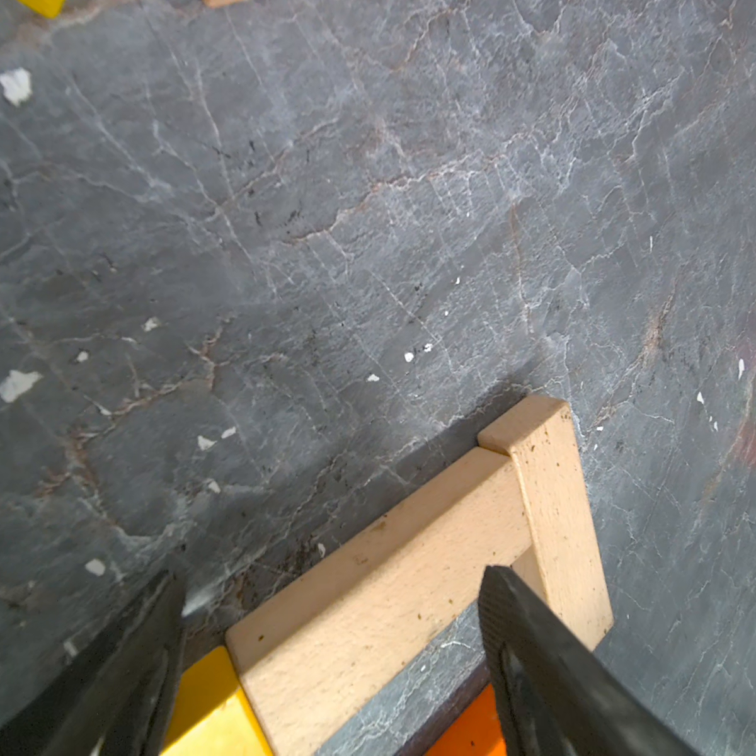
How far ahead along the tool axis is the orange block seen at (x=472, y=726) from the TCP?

roughly 1.0 cm

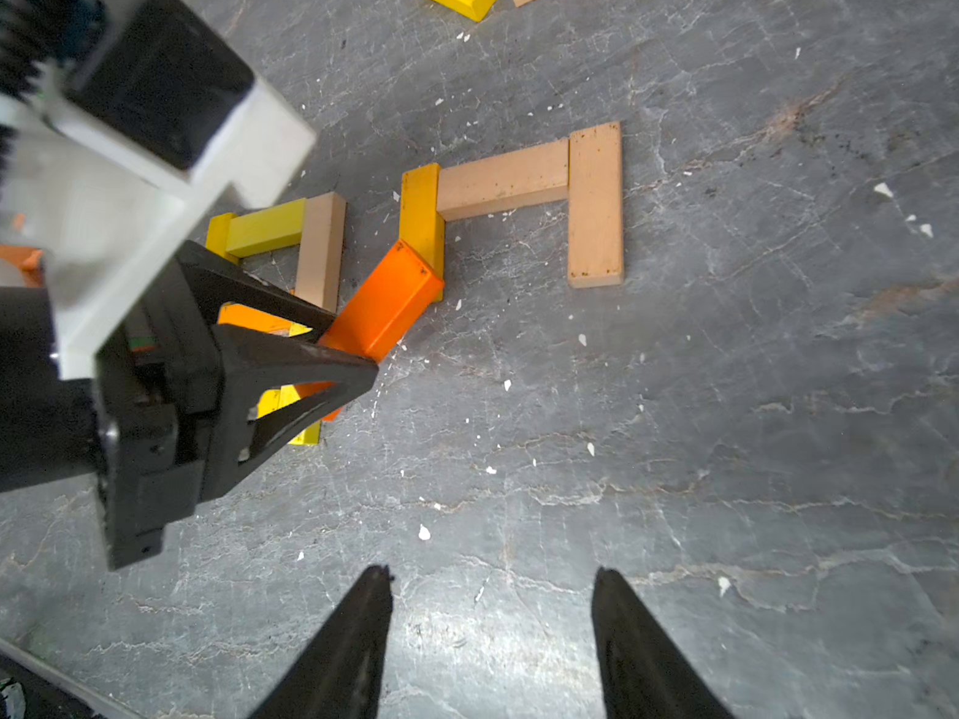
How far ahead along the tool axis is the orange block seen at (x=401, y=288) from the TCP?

roughly 12.5 cm

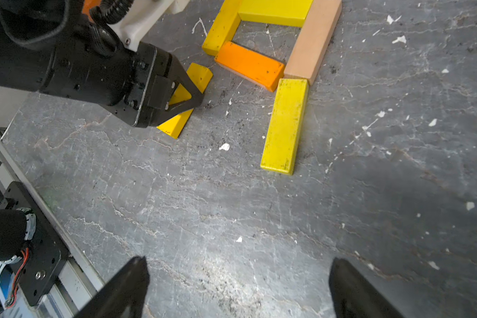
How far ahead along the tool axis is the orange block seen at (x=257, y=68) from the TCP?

roughly 20.7 cm

